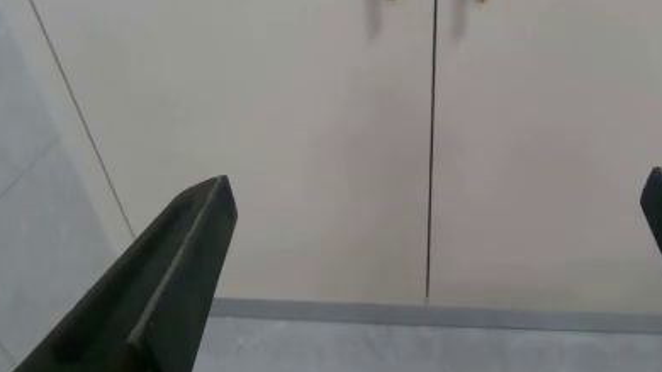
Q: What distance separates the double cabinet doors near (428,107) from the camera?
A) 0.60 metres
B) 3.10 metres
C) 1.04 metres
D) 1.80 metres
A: A
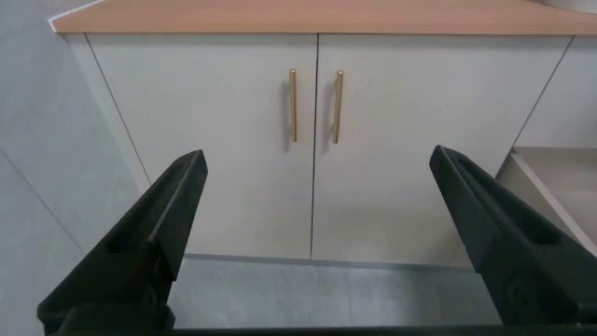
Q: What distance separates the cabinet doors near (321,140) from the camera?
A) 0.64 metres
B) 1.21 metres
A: A
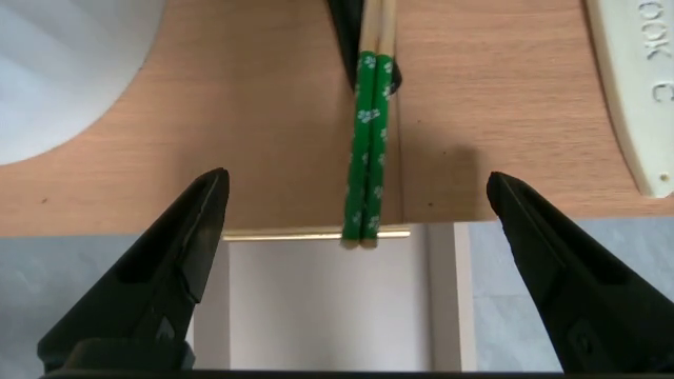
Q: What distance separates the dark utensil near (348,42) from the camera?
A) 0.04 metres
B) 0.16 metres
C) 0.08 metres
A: B
